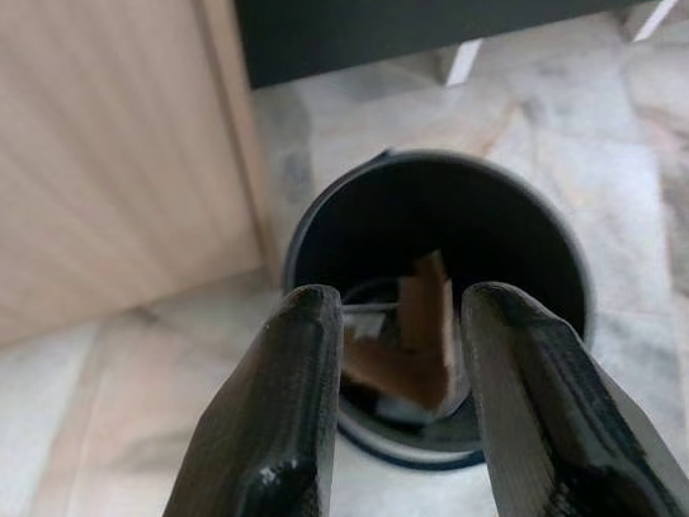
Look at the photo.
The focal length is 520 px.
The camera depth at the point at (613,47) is 94.3 cm.
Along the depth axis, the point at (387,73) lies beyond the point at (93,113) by 59.7 cm.
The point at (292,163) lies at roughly 82.3 cm from the camera.
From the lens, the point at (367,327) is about 66.0 cm away.
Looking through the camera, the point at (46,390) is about 68.5 cm away.
